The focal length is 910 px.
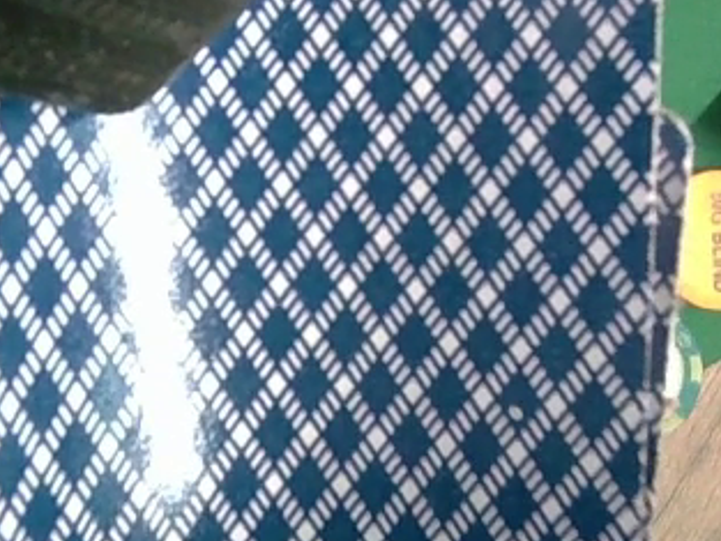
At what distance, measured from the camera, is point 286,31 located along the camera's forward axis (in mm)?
56

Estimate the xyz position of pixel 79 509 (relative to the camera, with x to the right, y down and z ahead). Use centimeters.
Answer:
(-1.7, 1.4, 5.5)

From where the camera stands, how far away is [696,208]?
0.32 metres

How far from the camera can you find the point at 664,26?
318 millimetres

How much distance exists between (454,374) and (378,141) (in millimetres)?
15

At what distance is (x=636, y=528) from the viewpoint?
0.192ft

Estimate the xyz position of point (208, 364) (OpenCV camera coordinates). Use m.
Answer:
(-0.009, 0.006, 0.056)

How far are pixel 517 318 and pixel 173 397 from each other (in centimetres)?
2.2

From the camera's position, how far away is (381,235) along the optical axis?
0.06 m

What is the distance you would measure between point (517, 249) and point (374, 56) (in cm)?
1.5

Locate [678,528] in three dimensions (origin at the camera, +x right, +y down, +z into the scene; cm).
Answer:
(11.0, 8.9, 33.3)

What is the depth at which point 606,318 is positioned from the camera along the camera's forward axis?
57mm

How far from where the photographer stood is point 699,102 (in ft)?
1.05

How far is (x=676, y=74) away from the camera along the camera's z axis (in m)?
0.32

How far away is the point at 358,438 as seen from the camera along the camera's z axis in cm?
5.7

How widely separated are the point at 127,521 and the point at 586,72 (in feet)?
0.13

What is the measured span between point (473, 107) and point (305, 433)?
0.89 inches
